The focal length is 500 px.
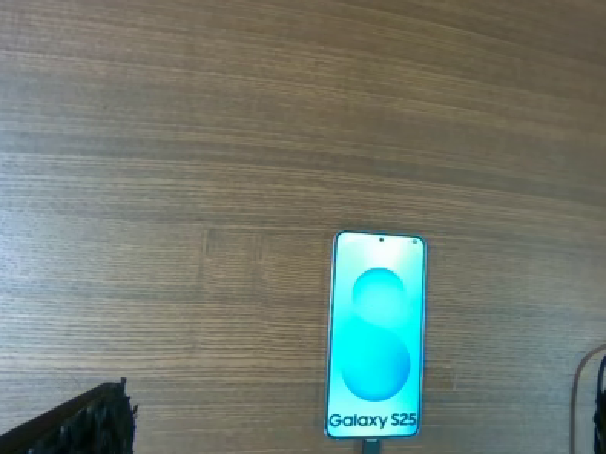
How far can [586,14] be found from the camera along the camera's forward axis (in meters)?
0.43

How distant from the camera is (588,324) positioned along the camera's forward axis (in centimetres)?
38.8

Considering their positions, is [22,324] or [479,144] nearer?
[22,324]

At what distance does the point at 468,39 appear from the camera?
41.0 cm

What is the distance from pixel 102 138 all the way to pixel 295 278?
161 mm

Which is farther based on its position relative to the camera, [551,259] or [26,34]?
[551,259]

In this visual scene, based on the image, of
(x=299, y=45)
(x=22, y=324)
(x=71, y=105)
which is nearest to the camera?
(x=22, y=324)

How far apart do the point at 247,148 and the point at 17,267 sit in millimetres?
164

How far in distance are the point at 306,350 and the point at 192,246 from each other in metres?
0.11

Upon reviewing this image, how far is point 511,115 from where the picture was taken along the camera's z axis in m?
0.41

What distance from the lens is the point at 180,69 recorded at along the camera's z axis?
371mm

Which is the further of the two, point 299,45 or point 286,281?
point 299,45

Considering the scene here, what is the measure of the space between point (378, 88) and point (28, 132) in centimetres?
24.5

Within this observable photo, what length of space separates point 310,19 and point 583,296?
0.32 meters

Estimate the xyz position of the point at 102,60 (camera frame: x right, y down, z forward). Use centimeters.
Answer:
(-13.6, -11.4, 36.5)

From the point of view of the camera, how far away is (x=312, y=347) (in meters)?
0.35

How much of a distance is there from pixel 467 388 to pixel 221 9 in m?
0.34

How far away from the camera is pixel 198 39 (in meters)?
0.38

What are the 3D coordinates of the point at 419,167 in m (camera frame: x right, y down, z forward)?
(0.093, -0.047, 0.386)

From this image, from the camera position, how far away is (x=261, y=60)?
0.38 metres

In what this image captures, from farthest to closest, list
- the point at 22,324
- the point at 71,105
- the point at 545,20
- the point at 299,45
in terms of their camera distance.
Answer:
the point at 545,20 > the point at 299,45 > the point at 71,105 > the point at 22,324

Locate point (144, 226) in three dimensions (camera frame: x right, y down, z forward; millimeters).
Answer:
(-104, 0, 352)

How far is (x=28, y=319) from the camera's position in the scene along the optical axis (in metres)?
0.34
